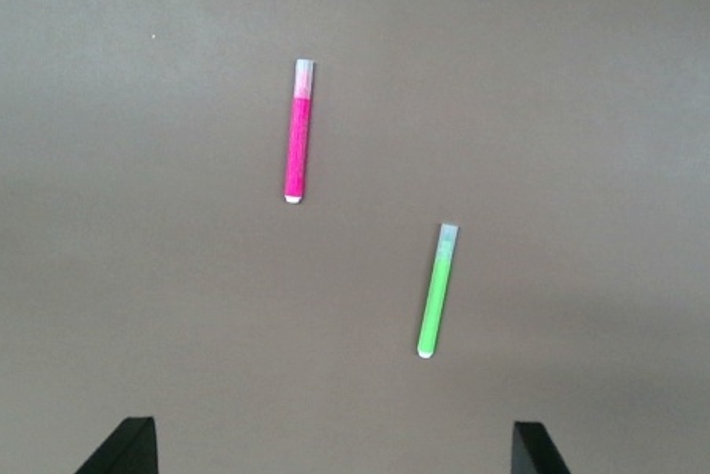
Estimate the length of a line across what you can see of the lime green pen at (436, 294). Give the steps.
True size ≈ 13.4 cm
Endpoints: (424, 358), (450, 224)
Apparent size = √((450 − 424)² + (358 − 224)²) = 136 px
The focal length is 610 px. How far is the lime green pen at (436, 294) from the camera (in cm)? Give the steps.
Distance from the camera = focal length × true size ÷ apparent size = 610 × 13.4 ÷ 136 = 60.1 cm
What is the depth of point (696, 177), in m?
0.571
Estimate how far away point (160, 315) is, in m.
0.599
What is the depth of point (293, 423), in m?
0.611
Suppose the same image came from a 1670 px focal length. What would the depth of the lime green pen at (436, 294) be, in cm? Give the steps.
Distance from the camera = focal length × true size ÷ apparent size = 1670 × 13.4 ÷ 136 = 164.5 cm
